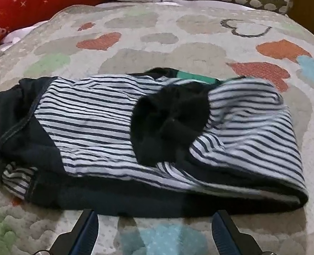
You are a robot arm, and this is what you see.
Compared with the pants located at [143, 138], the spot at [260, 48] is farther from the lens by 167 millimetres.
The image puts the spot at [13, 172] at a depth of 161 millimetres.
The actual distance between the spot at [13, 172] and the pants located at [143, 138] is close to 121 millimetres.
